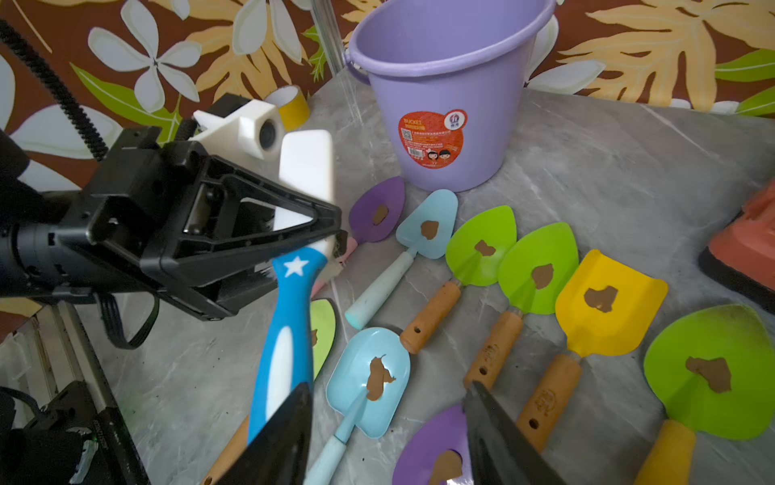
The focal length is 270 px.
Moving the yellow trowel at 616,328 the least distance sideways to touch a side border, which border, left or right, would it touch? right
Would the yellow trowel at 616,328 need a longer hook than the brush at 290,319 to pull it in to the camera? yes
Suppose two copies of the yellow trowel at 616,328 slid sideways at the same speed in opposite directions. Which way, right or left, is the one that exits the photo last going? left
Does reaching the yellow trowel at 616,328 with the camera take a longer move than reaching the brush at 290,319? yes
